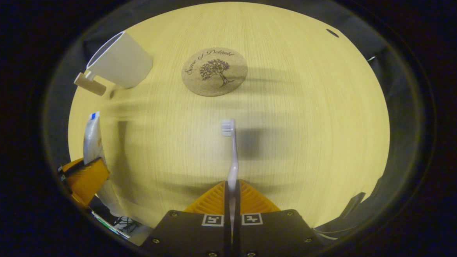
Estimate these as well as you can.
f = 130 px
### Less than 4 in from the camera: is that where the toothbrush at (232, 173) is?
Nope.

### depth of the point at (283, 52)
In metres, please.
0.164 m.

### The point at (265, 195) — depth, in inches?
5.5 in.

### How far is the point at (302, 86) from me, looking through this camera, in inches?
6.1 in.

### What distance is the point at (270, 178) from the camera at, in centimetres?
14.3 cm.

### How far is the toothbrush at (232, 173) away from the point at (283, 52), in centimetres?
23.2 cm.

